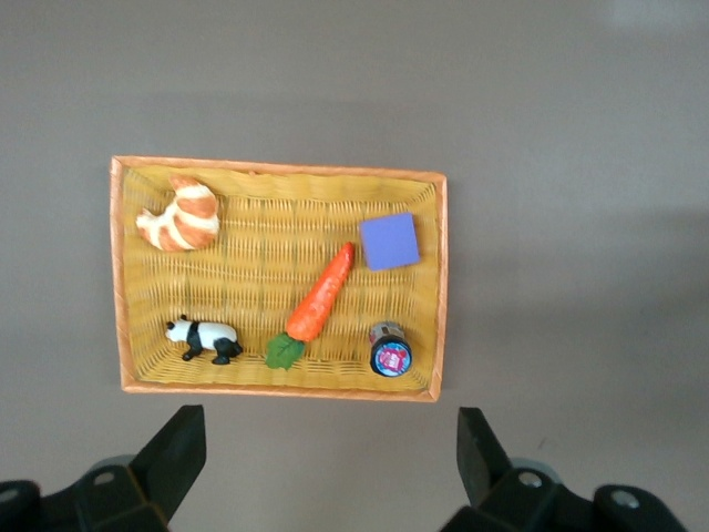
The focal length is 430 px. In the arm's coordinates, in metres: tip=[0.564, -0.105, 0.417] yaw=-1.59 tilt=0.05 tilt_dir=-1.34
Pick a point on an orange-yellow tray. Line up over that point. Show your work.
Orange-yellow tray: at (433, 299)
Going straight down, the gripper lands at: (337, 295)
Error right in the picture ≈ 0.118 m
Error up in the picture ≈ -0.004 m
Picture right, in the arm's axes = (cos(yaw), sin(yaw)) = (cos(-1.59), sin(-1.59)) = (-0.019, -1.000)
Picture up, in the arm's axes = (-sin(yaw), cos(yaw)) = (1.000, -0.019)
Move = error right × picture right + error up × picture up = 0.118 × (-0.019, -1.000) + (-0.004) × (1.000, -0.019) = (-0.006, -0.118) m
New position = tip + move = (0.564, -0.105) + (-0.006, -0.118) = (0.558, -0.223) m
Distance to move = √((-0.006)² + (-0.118)²) = 0.118 m
Lined up before moving (within 0.02 m)? 0.118 ≥ 0.02, so no
